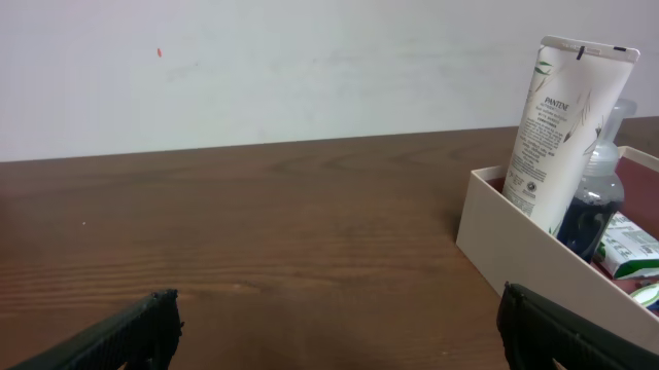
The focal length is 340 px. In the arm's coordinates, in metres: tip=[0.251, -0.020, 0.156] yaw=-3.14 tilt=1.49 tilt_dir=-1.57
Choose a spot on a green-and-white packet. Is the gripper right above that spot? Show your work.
Green-and-white packet: pixel (628, 252)
Where the gripper would land: below the image
Error right in the image: about 0.270 m
Error up in the image: about 0.166 m
Image right, in the arm's axes = (cos(yaw), sin(yaw)) = (cos(-3.14), sin(-3.14)) = (-1.000, -0.002)
Image up, in the arm's axes = (-sin(yaw), cos(yaw)) = (0.002, -1.000)
Move = error right * image right + error up * image up = 0.270 * (-1.000, -0.002) + 0.166 * (0.002, -1.000) = (-0.270, -0.167) m
Target = tip + move = (0.251, -0.020) + (-0.270, -0.167) = (-0.019, -0.187) m
Length of the move = sqrt((-0.270)^2 + (-0.167)^2) = 0.317 m
Lined up (within 0.02 m)? 0.317 >= 0.02, so no
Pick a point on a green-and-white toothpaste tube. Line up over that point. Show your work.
Green-and-white toothpaste tube: pixel (582, 70)
Where the gripper would land: below the image
Error right in the image: about 0.168 m
Error up in the image: about 0.167 m
Image right, in the arm's axes = (cos(yaw), sin(yaw)) = (cos(-3.14), sin(-3.14)) = (-1.000, -0.002)
Image up, in the arm's axes = (-sin(yaw), cos(yaw)) = (0.002, -1.000)
Move = error right * image right + error up * image up = 0.168 * (-1.000, -0.002) + 0.167 * (0.002, -1.000) = (-0.168, -0.167) m
Target = tip + move = (0.251, -0.020) + (-0.168, -0.167) = (0.083, -0.187) m
Length of the move = sqrt((-0.168)^2 + (-0.167)^2) = 0.237 m
Lined up before moving (within 0.02 m)? 0.237 >= 0.02, so no
